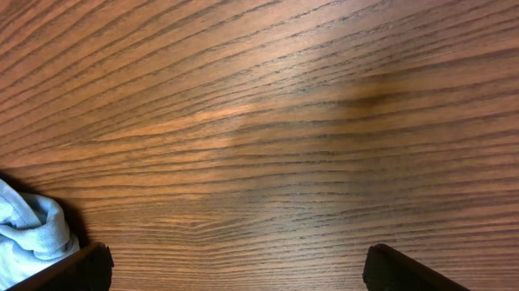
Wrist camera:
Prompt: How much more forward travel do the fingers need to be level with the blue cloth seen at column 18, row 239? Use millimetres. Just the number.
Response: 89

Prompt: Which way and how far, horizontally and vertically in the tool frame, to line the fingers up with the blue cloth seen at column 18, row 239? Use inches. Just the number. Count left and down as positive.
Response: 6.4, 2.8

